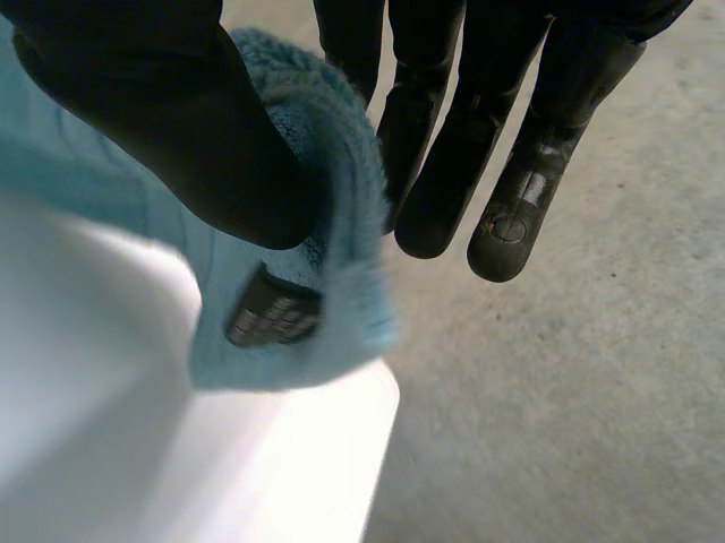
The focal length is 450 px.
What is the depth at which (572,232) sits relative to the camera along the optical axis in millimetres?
656

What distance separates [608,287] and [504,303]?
5.99 inches

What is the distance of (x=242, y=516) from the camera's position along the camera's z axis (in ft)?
1.29

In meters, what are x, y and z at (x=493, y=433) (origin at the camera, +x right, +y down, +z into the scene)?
(0.236, 0.292, 0.780)

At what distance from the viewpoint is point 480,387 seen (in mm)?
761

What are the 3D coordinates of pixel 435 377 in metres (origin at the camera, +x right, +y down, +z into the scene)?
(0.134, 0.191, 0.777)

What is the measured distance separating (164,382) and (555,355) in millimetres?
581

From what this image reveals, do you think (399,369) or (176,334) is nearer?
(176,334)

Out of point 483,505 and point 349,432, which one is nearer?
point 349,432

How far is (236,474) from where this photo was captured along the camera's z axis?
41.5 centimetres

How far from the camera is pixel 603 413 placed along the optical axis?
720mm

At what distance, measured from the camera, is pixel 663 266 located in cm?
63.8

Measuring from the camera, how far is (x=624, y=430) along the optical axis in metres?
0.72

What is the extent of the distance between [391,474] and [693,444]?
50.9 cm

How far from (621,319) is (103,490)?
2.254 feet

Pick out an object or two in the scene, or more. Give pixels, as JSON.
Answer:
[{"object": "dark label", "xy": [273, 309]}]

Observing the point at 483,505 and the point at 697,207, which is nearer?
the point at 697,207

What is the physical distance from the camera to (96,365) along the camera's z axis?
373 millimetres
